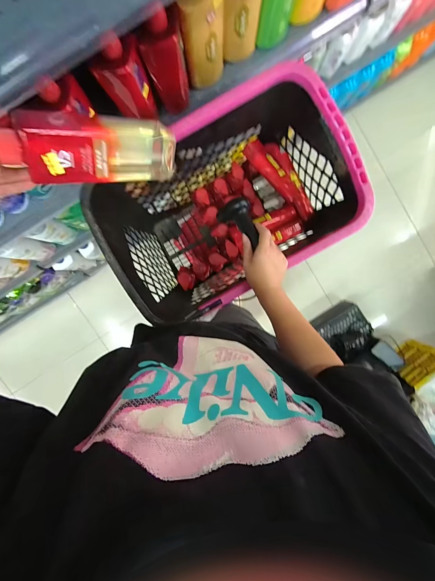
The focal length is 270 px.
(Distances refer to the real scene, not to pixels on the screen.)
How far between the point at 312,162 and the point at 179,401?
660 mm

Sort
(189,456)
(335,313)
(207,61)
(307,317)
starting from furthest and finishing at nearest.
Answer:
(307,317)
(335,313)
(207,61)
(189,456)

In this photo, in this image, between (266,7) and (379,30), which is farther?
(379,30)

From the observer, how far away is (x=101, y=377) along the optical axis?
0.37 meters

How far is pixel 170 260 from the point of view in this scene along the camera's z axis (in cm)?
100.5

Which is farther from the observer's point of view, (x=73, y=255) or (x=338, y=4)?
(x=73, y=255)

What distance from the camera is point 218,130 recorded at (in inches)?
24.80

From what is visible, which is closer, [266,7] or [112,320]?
[266,7]

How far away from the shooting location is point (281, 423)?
27.0 centimetres

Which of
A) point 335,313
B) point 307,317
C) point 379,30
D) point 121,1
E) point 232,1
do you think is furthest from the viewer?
point 307,317

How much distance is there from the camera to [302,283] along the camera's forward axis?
5.053ft

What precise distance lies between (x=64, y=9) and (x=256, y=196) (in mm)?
549

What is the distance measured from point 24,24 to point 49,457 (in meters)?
0.49

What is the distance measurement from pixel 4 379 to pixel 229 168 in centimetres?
170.4

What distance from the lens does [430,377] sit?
1.27 m

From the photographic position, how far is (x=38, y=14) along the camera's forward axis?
0.33 meters

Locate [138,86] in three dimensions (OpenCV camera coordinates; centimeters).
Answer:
(-15.2, -38.9, 51.1)

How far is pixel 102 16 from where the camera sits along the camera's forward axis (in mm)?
355

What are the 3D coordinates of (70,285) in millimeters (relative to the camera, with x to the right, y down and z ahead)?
(-720, -25, 1309)

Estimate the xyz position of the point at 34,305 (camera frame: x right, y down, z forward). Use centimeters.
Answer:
(-88.3, 7.2, 129.3)

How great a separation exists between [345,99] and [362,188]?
2.617 ft

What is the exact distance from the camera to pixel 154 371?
34.3 centimetres

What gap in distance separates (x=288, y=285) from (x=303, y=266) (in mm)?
139
